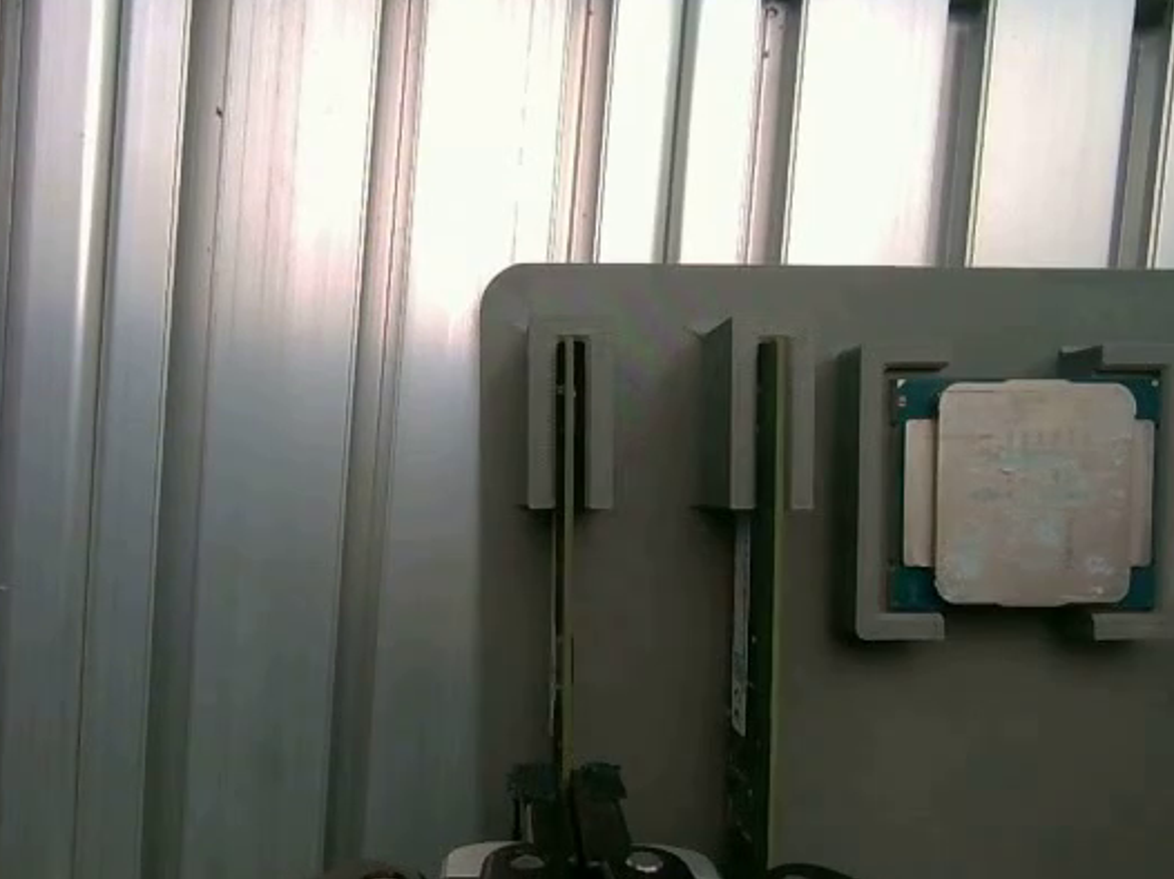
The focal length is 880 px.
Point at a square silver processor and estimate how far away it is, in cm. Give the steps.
Location: (1034, 465)
Endpoints: (1041, 382), (1041, 605)
Size in pixels = 605 - 382 = 223 px
Physical size ~ 4.3 cm
Depth = focal length * physical size / size in pixels = 880 * 4.3 / 223 = 17.0 cm
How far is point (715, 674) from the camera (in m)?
0.181
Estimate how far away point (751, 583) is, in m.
0.165
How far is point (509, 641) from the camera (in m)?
0.183
